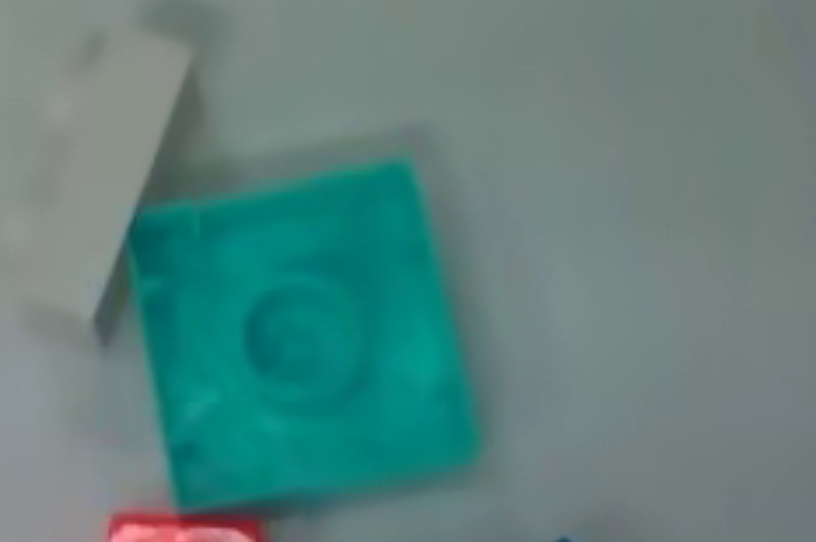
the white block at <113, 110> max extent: 33 mm
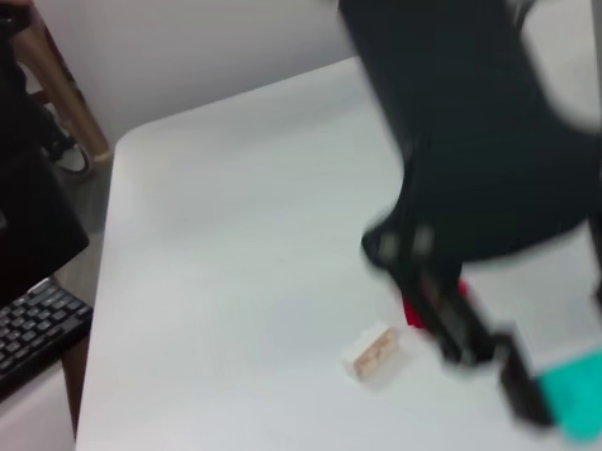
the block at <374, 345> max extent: 32 mm
